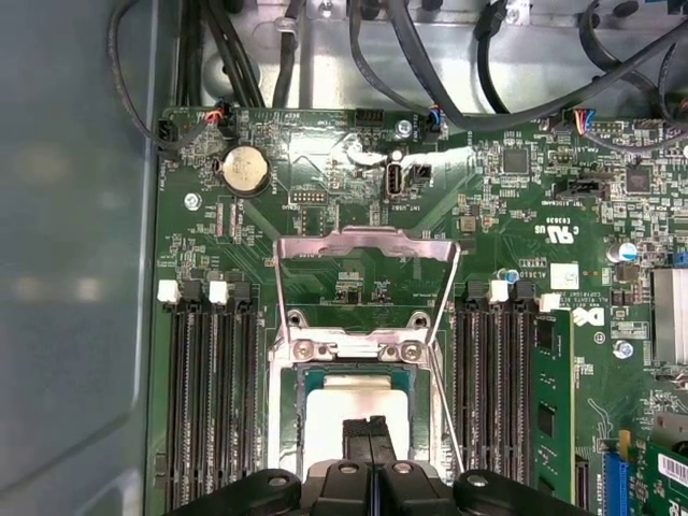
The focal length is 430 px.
Okay, the spot at pixel (31, 495) versus the spot at pixel (632, 341): which one's closer to the camera? Reply in plain English. It's the spot at pixel (31, 495).
Please report the distance between the lens and the spot at pixel (216, 54). I need it in cm. Reply in plain English. I'd estimate 21.0 cm.
Work out how far the spot at pixel (31, 495) is from the spot at pixel (569, 188). I need it in cm. Reply in plain English. 22.2 cm or so.
Report the point-to-point distance between the spot at pixel (43, 91) and the spot at pixel (632, 341). I need it in cm. Reply in plain English. ~24.3 cm
Estimate the distance from the camera to the spot at pixel (569, 188). I need it in cm. Reply in plain English. It's 18.7 cm away.
So how far away from us is the spot at pixel (507, 247) in this picture? I need it in cm. Reply in plain English. The camera is 19.3 cm from the spot at pixel (507, 247).
